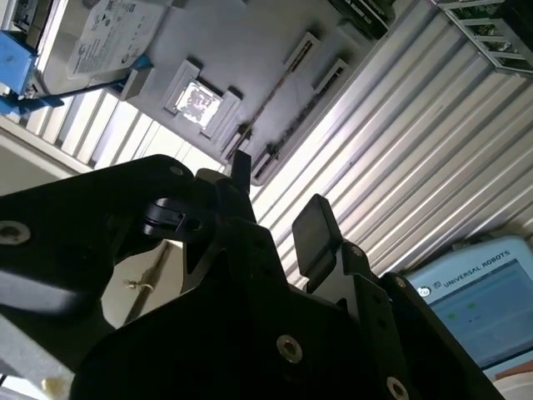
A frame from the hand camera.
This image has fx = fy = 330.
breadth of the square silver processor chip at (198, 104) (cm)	3.6
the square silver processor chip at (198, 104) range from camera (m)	0.323
